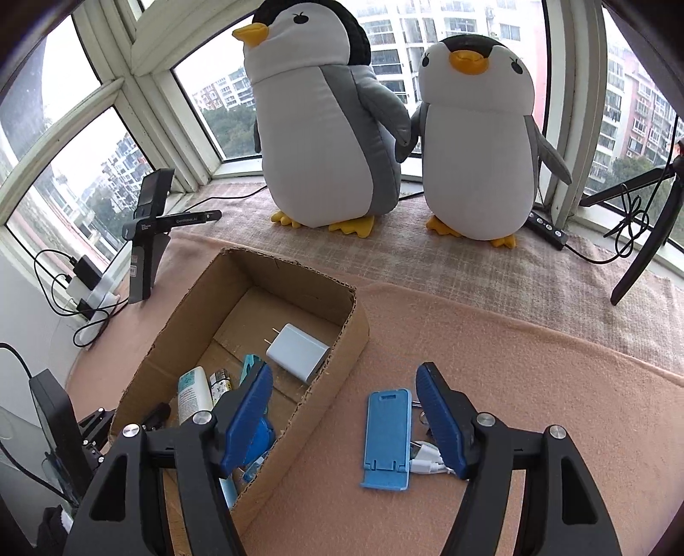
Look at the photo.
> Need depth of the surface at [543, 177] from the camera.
approx. 23.5 cm
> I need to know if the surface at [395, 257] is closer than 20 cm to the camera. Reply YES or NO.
NO
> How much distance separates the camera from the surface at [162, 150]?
approx. 42.5 cm
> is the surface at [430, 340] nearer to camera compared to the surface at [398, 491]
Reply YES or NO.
NO
